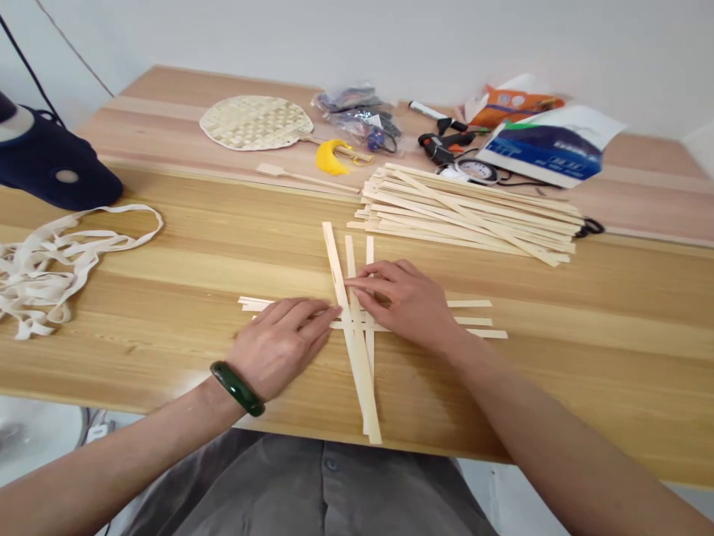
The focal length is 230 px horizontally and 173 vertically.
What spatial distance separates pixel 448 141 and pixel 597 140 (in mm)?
222

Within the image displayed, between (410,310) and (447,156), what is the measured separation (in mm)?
390

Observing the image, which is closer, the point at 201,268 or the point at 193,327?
the point at 193,327

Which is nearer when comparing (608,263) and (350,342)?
(350,342)

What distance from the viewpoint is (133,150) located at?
1.142ft

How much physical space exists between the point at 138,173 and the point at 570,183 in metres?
0.725

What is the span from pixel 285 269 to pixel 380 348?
0.171 m

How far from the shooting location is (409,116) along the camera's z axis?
52.5 cm

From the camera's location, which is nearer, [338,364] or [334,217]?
[338,364]

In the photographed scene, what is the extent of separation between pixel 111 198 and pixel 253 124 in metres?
0.306

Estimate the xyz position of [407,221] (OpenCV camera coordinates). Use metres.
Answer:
(0.072, -0.091, 0.359)

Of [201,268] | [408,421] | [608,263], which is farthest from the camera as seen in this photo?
[608,263]

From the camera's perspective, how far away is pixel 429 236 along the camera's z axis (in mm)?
363

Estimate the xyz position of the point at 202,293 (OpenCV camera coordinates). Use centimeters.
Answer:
(-18.7, 4.1, 26.2)

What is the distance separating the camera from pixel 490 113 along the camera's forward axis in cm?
49.9

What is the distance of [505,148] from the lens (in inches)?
17.33

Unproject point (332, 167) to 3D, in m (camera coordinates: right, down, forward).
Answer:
(-0.044, -0.228, 0.402)

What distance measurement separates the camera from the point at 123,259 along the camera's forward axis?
265 mm

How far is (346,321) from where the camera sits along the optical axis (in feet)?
0.904

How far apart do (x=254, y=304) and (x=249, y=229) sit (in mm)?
146

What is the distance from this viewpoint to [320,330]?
0.224 metres

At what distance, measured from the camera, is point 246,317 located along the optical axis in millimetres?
260

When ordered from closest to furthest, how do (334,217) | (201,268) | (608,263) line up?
(201,268) → (334,217) → (608,263)
